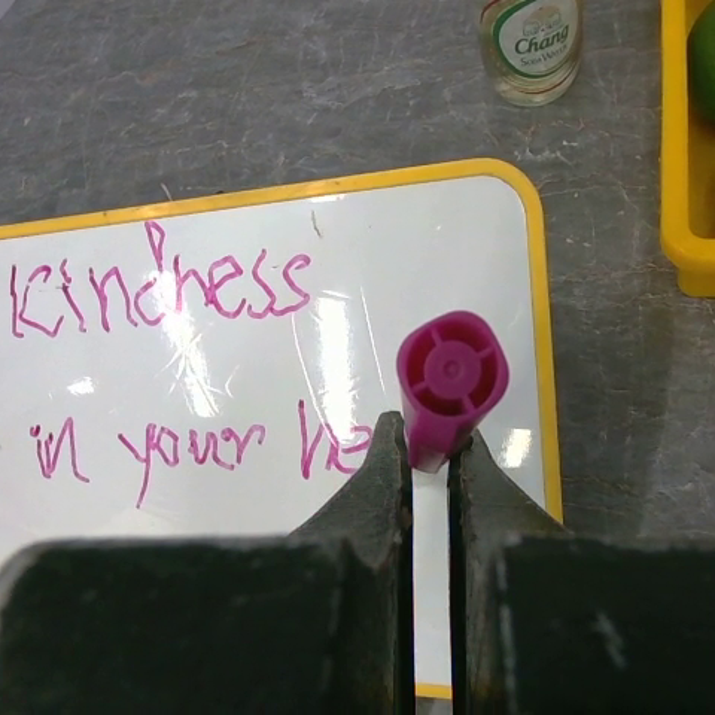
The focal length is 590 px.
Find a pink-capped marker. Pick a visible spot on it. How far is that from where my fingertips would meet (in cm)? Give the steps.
Where the fingertips would meet: at (432, 430), depth ~ 14.9 cm
Pink-capped marker: at (452, 361), depth ~ 7.2 cm
Forward = object depth - fingertip depth = 7.2 - 14.9 = -7.7 cm
Right of the fingertips ~ 0.4 cm
Down from the fingertips ~ -1.8 cm
Straight-line distance = sqrt(forward**2 + right**2 + down**2) = sqrt((-7.7)**2 + 0.4**2 + (-1.8)**2) = 7.9 cm
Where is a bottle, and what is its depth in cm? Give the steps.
Pixel: (531, 37)
Edges: (483, 52), (580, 52)
Apparent span = 580 - 483 = 97 px
Real span ~ 6.1 cm
Depth = focal length * real span / apparent span = 590 * 6.1 / 97 = 37.1 cm
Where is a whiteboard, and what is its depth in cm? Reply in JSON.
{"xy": [180, 361], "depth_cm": 24.2}
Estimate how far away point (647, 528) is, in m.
0.274
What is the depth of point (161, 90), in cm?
50.1
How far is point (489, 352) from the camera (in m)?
0.071
